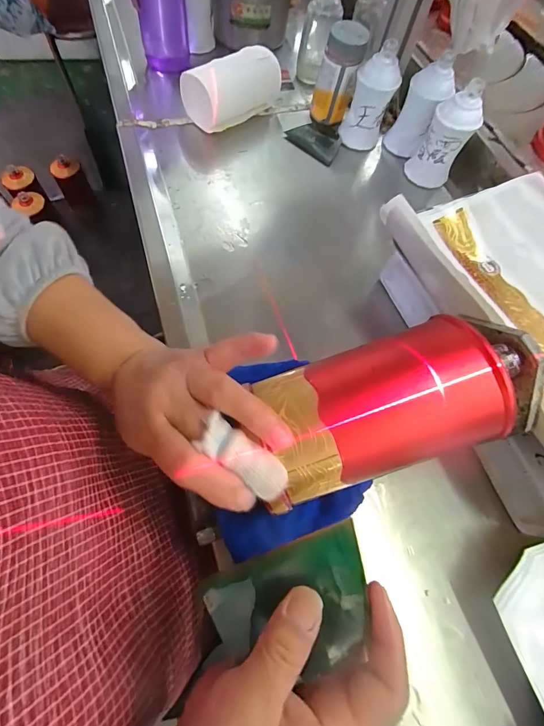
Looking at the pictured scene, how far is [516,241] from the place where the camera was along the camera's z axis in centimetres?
39.3

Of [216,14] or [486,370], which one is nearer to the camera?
[486,370]

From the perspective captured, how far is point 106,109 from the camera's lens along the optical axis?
4.497 feet

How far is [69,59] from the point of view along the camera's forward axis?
144.7 cm

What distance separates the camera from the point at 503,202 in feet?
1.298

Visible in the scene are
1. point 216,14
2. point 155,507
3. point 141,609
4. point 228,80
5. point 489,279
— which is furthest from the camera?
point 216,14

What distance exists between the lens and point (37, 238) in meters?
0.245

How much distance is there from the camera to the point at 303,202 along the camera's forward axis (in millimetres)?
633

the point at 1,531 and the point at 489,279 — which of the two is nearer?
the point at 1,531

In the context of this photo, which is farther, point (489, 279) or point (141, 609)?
point (489, 279)

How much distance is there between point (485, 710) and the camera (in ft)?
0.917

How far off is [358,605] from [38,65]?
2276 mm

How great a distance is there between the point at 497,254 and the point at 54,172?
3.754ft

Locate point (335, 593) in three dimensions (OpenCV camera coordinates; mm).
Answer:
(31, 118, 192)

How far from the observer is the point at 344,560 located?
198 mm

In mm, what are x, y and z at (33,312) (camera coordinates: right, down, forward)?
(-178, -39, 243)

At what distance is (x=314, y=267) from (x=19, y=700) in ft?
2.379

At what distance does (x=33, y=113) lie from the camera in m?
1.337

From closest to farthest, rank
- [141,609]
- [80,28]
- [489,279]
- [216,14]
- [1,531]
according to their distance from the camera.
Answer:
1. [1,531]
2. [141,609]
3. [489,279]
4. [216,14]
5. [80,28]

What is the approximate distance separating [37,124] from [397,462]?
6.284ft

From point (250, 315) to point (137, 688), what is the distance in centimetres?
68.8

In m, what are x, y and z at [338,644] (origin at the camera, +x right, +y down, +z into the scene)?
(0.031, 0.138, 0.186)

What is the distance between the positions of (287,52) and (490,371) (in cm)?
68.4
